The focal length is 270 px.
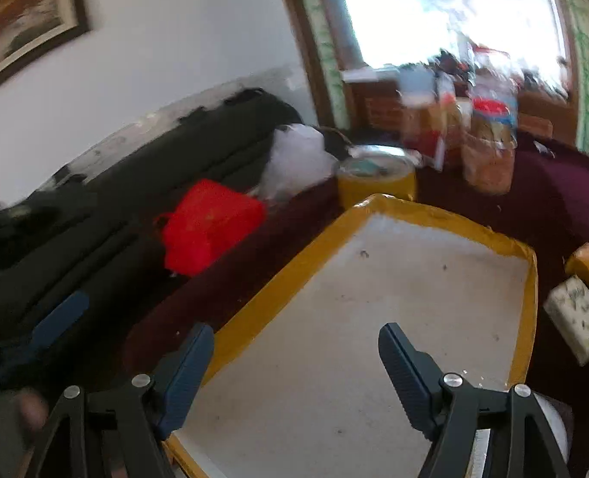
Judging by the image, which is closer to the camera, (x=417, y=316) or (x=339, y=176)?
(x=417, y=316)

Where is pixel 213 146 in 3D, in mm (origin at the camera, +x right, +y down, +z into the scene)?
(-373, -429, 1130)

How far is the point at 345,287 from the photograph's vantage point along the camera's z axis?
0.237m

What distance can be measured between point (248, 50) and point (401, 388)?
167.1 centimetres

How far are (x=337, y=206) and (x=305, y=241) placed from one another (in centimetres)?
8.8

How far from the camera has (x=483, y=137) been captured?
0.256 metres

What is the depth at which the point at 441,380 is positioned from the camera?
0.065m

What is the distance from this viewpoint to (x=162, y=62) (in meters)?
0.982

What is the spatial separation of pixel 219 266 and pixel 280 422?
0.716ft

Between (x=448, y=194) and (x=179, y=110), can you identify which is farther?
(x=179, y=110)

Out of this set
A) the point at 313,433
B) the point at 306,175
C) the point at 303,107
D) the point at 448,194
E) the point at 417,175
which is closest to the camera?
the point at 313,433

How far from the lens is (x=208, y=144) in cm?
111.8

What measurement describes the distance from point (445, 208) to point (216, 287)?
31.2cm

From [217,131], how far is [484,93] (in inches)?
43.59

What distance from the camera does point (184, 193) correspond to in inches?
40.68

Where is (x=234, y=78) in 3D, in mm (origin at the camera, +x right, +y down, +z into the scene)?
(-343, -929, 1290)

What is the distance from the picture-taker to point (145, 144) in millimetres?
1070

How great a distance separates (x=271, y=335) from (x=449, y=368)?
0.145 metres

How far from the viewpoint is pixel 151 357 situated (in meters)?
0.224

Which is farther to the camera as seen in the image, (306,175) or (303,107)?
(303,107)

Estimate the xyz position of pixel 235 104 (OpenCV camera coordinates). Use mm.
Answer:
(-317, -729, 1270)

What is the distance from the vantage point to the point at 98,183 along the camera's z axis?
2.805 ft

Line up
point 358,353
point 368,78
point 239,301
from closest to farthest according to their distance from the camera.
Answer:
point 358,353 → point 239,301 → point 368,78
